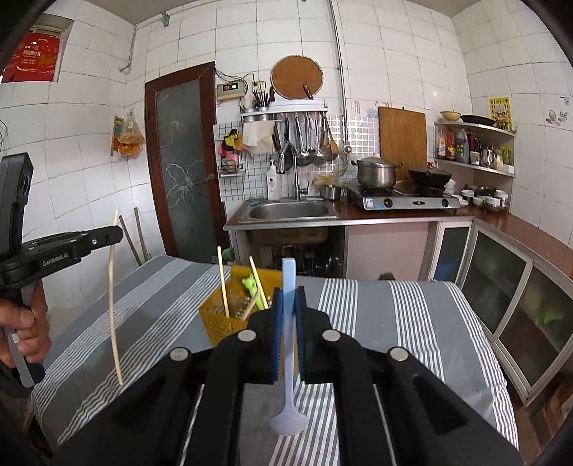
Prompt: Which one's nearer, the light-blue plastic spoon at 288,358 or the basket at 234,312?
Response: light-blue plastic spoon

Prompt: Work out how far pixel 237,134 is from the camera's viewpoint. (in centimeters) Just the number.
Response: 129.5

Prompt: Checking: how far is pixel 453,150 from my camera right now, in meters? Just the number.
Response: 1.298

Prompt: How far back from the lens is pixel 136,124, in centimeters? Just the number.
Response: 130.7

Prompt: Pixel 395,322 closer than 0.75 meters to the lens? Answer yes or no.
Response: Yes

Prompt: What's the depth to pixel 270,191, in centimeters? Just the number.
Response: 153.1

